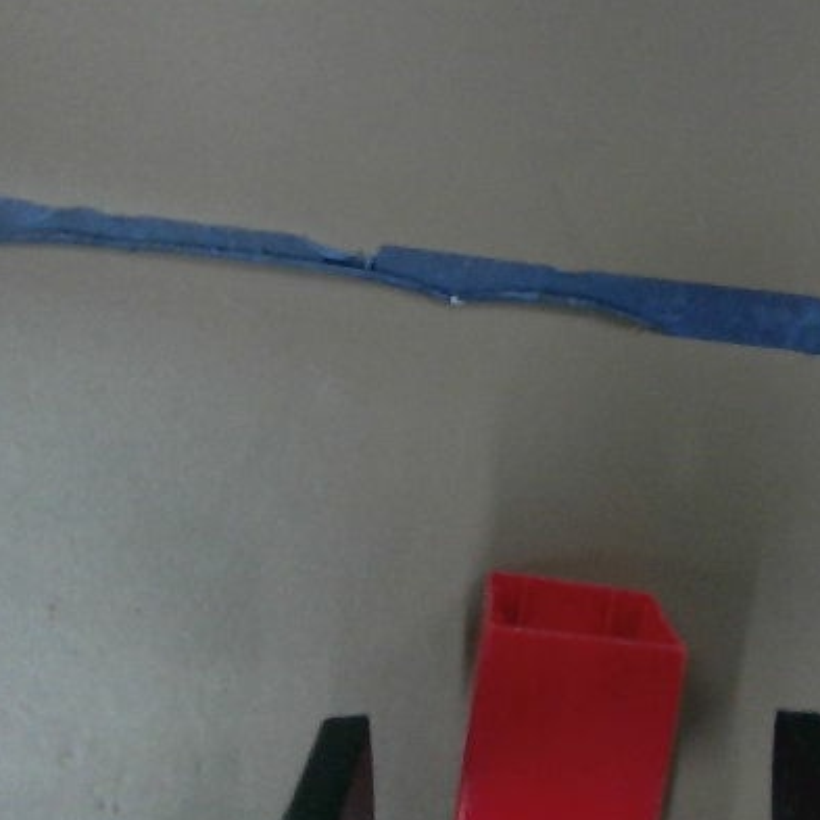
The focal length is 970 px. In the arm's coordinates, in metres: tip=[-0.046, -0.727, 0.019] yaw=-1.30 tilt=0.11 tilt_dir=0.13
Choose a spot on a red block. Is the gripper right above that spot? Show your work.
Red block: at (572, 748)
Spot straight below the gripper: (570, 760)
Error right in the image ≈ 0.000 m
Error up in the image ≈ 0.006 m
Image right, in the arm's axes = (cos(yaw), sin(yaw)) = (cos(-1.30), sin(-1.30)) = (0.267, -0.964)
Image up, in the arm's axes = (-sin(yaw), cos(yaw)) = (0.964, 0.267)
Move = error right × image right + error up × image up = 0.000 × (0.267, -0.964) + 0.006 × (0.964, 0.267) = (0.006, 0.002) m
Goal = tip + move = (-0.046, -0.727) + (0.006, 0.002) = (-0.040, -0.725) m
Distance to move = √(0.006² + 0.002²) = 0.006 m
Lined up (within 0.02 m)? 0.006 < 0.02, so yes
